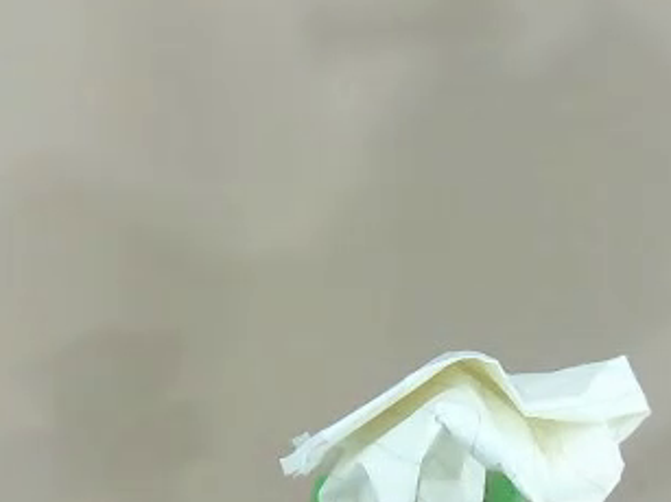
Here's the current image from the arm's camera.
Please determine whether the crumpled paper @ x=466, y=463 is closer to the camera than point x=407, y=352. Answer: Yes.
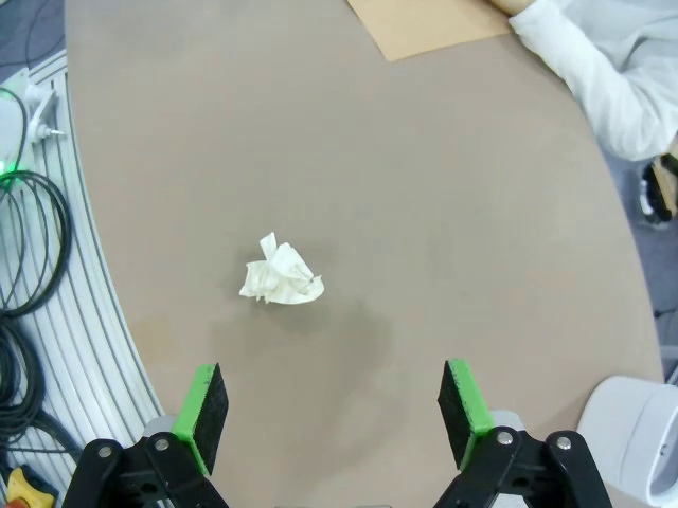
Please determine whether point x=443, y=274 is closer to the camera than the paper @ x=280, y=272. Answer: No.
